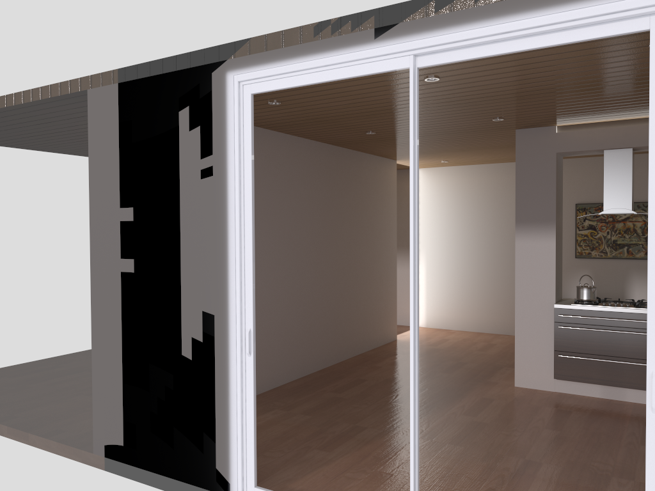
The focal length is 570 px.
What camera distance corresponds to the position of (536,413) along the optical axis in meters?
5.11

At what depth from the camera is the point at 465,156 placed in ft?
26.4

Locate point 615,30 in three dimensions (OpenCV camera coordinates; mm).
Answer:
(1216, -910, 2399)

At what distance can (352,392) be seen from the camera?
19.1ft

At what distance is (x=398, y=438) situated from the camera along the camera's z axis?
452cm

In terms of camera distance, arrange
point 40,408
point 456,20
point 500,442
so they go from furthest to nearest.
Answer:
point 40,408, point 500,442, point 456,20

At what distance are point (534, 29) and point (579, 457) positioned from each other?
10.2ft

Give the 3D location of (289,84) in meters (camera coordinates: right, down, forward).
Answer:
(-0.22, -0.93, 3.25)

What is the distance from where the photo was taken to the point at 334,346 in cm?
702

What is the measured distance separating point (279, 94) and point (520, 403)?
362cm

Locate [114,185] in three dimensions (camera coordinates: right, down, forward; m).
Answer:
(-1.52, -0.43, 4.03)

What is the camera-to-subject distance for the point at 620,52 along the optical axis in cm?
335

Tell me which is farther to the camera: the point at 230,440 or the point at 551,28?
the point at 230,440

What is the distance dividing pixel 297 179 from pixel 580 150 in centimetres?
292

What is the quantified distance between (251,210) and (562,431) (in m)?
3.20

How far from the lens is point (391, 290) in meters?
8.40

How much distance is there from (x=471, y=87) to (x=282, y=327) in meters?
3.20

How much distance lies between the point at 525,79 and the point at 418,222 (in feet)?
5.67

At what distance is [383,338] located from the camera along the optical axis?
8.19 metres

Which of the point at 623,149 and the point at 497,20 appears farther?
the point at 623,149

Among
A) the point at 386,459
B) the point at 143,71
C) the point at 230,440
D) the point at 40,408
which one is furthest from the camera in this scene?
the point at 40,408

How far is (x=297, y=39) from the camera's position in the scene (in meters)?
3.18
